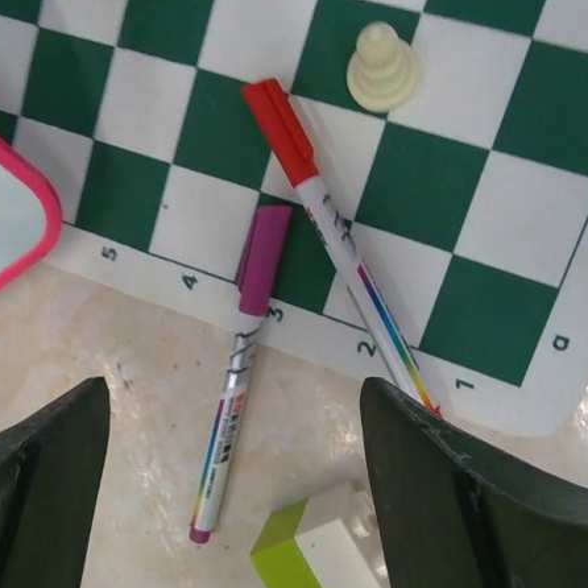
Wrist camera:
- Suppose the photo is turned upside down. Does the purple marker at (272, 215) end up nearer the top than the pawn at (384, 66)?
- yes
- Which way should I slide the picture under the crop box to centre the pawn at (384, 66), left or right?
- left
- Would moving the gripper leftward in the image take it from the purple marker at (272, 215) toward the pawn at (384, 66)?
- no
